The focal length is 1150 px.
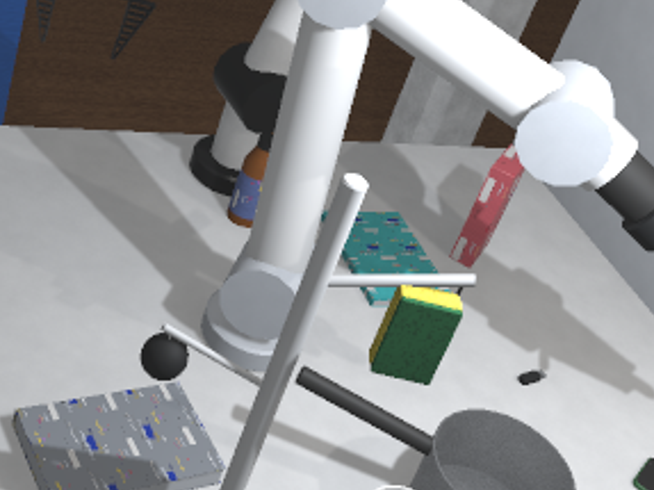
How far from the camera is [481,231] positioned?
1.729 metres

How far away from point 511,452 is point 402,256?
0.409 metres

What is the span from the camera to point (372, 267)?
1.665 metres

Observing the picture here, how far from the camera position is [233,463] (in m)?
1.110

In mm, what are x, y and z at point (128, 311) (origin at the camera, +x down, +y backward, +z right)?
(82, -1449, -249)

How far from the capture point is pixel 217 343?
4.678 feet

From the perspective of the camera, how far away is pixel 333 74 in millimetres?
1225

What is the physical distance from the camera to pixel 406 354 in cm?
100.6

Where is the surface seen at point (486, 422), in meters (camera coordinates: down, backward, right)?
(0.208, -1.376, 0.188)

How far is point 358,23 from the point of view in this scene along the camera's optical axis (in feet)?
3.831

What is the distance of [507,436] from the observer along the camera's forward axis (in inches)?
54.46

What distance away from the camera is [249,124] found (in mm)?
1641

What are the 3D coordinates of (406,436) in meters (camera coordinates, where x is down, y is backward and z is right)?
(0.211, -1.290, 0.088)
